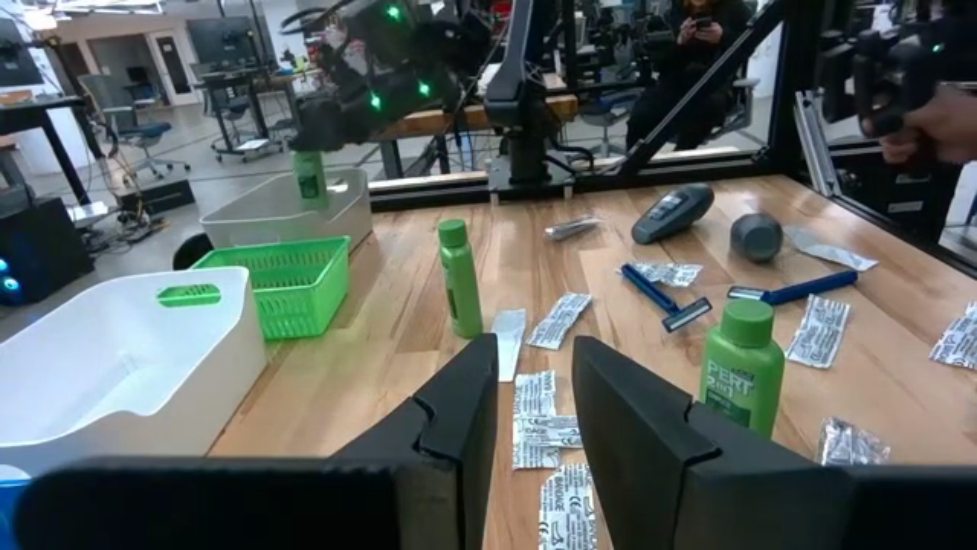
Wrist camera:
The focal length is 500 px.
Operator: Is the blue razor seen at x=683, y=315 situated within 7 inches of the tips of the gripper's fingers, straight-line?
Robot: No
Operator: Moving the gripper 2 inches ahead, are its fingertips carried past the green bottle seen at x=744, y=353?
Robot: No
Operator: Please indicate whether the robot's gripper is to the left or right of the green bottle seen at x=744, y=353 in the image.
Robot: Left
